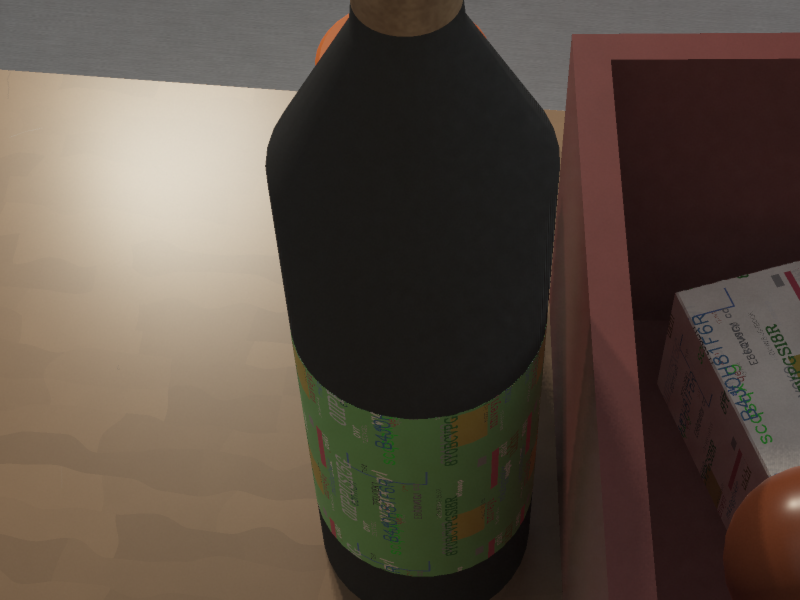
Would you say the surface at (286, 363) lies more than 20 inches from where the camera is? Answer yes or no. Yes.
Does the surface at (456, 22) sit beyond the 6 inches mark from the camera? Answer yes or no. Yes.
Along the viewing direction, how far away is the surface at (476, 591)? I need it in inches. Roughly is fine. 23
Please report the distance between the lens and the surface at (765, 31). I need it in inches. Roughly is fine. 81
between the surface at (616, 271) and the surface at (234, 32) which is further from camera surface at (234, 32)
